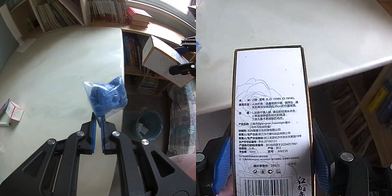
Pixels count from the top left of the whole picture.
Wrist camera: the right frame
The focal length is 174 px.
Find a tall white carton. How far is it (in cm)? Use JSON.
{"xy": [270, 123], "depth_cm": 10.0}
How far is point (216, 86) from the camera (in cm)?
25.2
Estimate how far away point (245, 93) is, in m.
0.11
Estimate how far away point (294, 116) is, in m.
0.10
